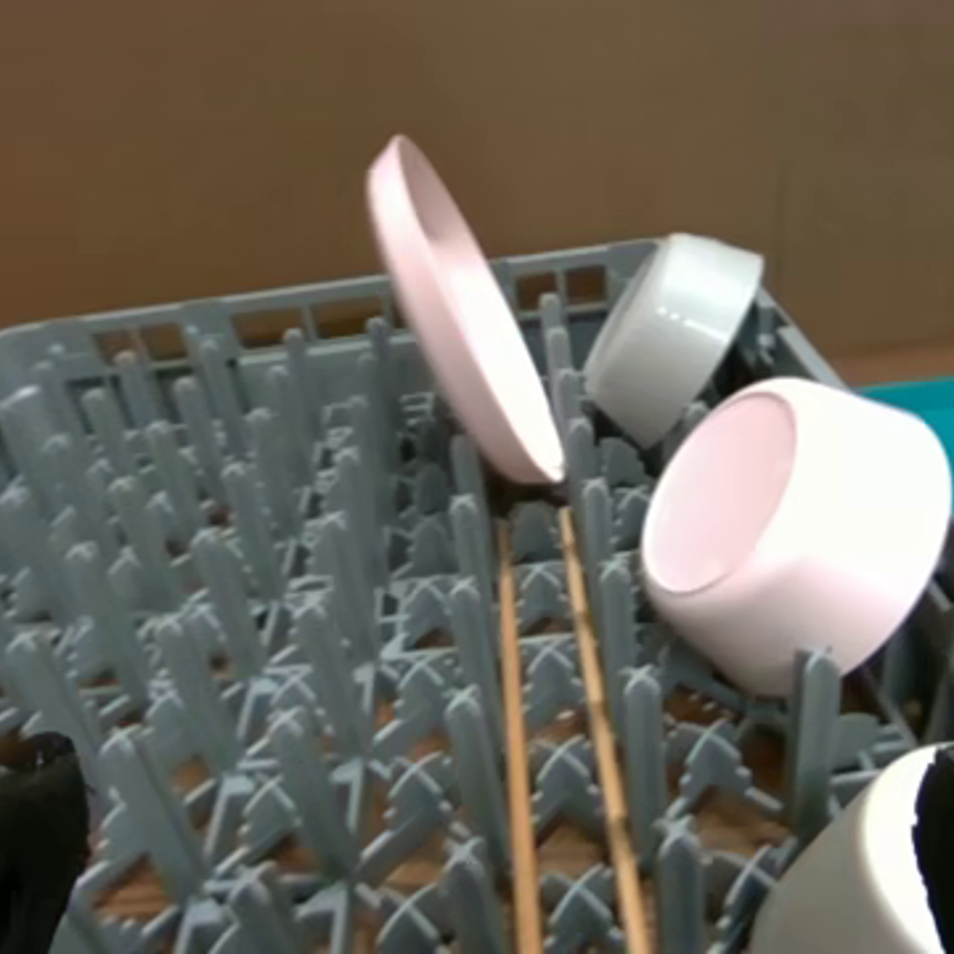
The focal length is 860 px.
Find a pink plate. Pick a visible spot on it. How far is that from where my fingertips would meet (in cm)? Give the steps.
Where the fingertips would meet: at (495, 784), depth ≈ 9.5 cm
Pink plate: at (451, 321), depth ≈ 34.8 cm
Ahead = object depth − fingertip depth = 34.8 − 9.5 = 25.3 cm
Right of the fingertips ≈ -2.0 cm
Down from the fingertips ≈ -9.7 cm
Distance = √(ahead² + right² + down²) = √(25.3² + (-2.0)² + (-9.7)²) = 27.2 cm
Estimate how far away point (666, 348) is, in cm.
41.5
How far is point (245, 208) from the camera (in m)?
0.57
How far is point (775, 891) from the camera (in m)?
0.24
